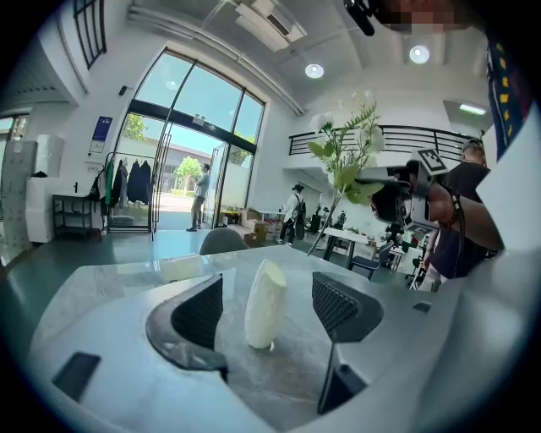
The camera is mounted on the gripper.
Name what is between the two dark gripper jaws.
A pale, upright object
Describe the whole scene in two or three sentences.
A gripper's two dark, ridged jaws are open on either side of a pale, upright object on a grey table. Behind it is a bright, high-ceilinged room with tall windows, an open door, a rack of hanging clothes and several people. Green foliage with white flowers stands to the right, near a hand at the edge of a dark device.
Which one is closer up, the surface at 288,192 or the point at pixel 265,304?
point at pixel 265,304
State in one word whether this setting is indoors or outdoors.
Indoors
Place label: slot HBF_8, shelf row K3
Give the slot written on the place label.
HBF_8
